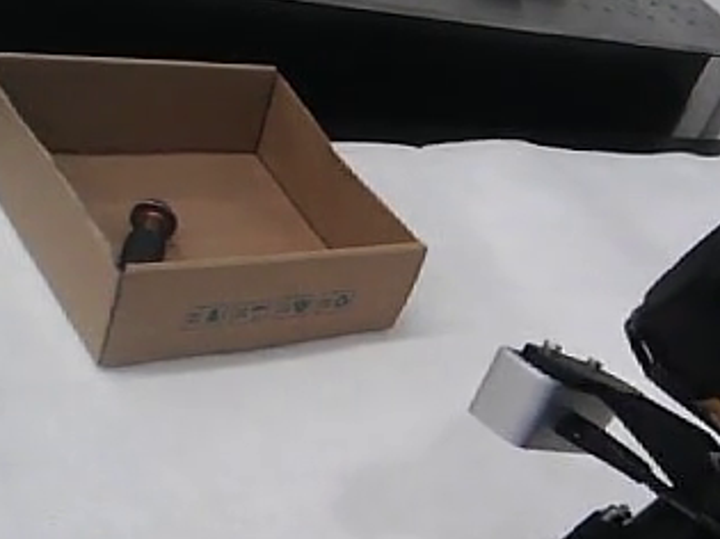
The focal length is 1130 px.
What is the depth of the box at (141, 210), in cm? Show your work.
Physical size ≈ 16.6 cm
Endpoints: (5, 210), (389, 210)
Apparent size = 389 − 5 = 384 px
Distance = focal length × physical size / apparent size = 1130 × 16.6 / 384 = 48.8 cm
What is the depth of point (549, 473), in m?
0.506
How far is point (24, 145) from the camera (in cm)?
46.2
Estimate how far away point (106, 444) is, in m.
0.416
